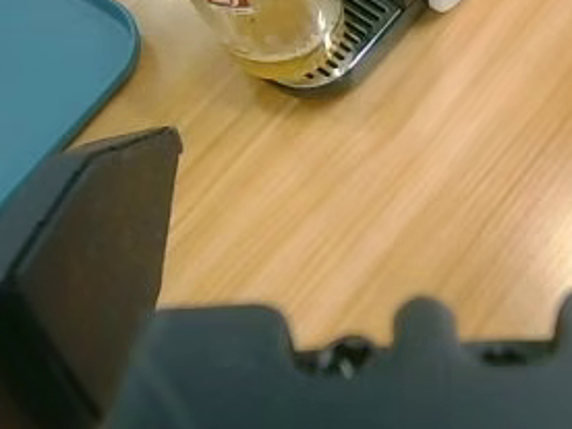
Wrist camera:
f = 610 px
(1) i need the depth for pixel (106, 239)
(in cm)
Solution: The camera is 10.0 cm from pixel (106, 239).
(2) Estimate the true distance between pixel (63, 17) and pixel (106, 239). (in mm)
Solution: About 323 mm, straight-line.
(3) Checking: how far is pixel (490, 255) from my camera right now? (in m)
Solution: It's about 0.294 m away.
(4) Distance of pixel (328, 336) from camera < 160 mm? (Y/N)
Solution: N
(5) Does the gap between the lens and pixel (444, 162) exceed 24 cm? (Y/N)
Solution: Y
